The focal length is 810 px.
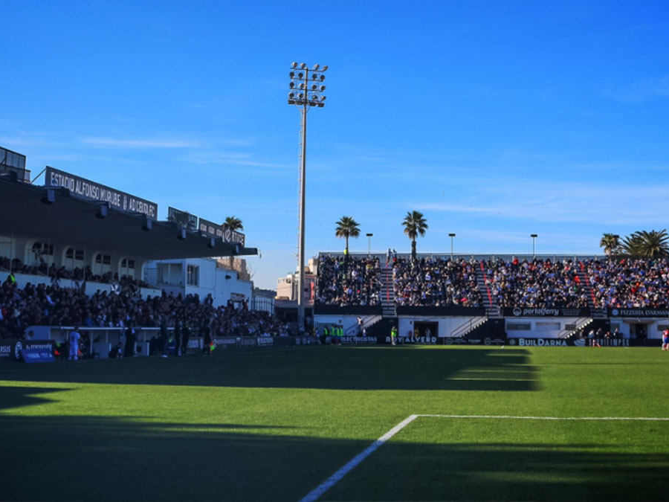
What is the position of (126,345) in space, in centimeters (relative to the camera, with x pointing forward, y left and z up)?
(3768, 959, -436)

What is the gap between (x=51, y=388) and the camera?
17.6 meters

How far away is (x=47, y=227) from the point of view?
131ft

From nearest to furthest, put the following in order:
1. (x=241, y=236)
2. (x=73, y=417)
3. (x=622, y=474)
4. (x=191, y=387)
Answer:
(x=622, y=474) < (x=73, y=417) < (x=191, y=387) < (x=241, y=236)

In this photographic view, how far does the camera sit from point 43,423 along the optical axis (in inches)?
455

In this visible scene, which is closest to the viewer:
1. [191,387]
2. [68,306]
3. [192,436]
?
[192,436]

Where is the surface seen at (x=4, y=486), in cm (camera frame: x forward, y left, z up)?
(732, 296, -210)

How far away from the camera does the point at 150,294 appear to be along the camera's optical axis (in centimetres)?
5254

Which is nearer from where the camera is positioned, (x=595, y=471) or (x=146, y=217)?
(x=595, y=471)

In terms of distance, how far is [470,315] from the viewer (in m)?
75.6

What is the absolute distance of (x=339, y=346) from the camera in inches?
2348

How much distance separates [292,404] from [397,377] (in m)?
8.59

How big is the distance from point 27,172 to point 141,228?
8191 mm

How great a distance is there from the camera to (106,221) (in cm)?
4012

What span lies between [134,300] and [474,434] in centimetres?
3618

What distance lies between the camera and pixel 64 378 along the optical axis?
68.0 ft

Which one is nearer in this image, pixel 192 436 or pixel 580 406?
pixel 192 436

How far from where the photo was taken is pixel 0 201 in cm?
3275

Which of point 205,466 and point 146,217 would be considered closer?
point 205,466

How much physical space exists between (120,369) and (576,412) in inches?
657

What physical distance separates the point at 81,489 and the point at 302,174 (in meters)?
57.2

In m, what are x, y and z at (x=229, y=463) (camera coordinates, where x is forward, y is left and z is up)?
(8.38, 1.08, -2.19)

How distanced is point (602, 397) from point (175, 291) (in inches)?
1994
